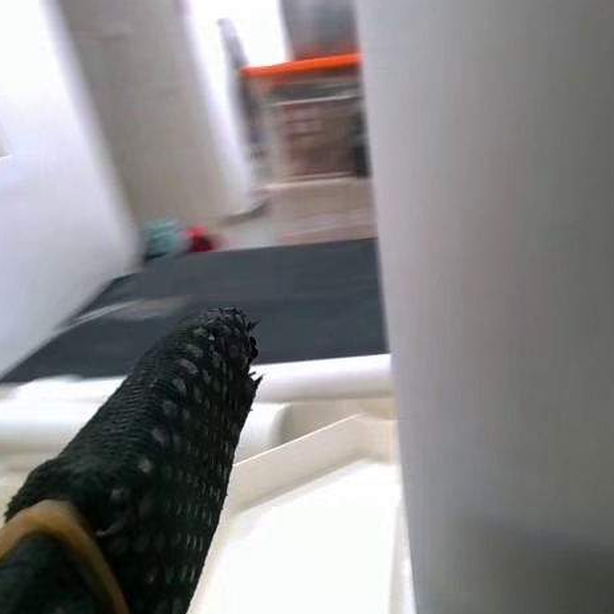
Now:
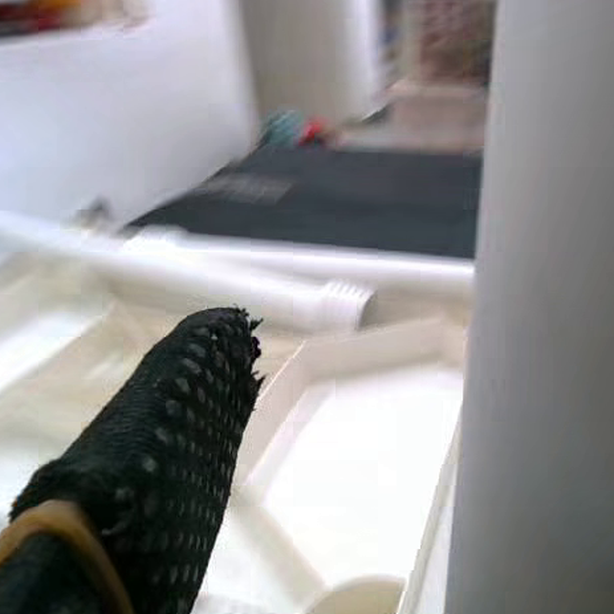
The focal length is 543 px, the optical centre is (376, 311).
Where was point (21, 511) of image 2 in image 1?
on the gripper
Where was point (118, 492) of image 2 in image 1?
on the gripper
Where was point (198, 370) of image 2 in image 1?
on the gripper
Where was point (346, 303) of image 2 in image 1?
[261, 418]
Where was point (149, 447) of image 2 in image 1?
on the gripper
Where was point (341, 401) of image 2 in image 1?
[274, 521]
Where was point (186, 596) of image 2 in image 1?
on the gripper
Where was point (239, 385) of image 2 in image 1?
on the gripper
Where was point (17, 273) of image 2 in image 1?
out of view
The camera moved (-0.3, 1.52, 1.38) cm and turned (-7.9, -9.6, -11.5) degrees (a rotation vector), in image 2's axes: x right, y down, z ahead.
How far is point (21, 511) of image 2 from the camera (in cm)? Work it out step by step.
Same point in image 1: it moves with the camera, so can't triangulate
Depth ~ 5.7 cm
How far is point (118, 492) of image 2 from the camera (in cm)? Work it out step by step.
Same point in image 1: it moves with the camera, so can't triangulate
Depth ~ 5.7 cm
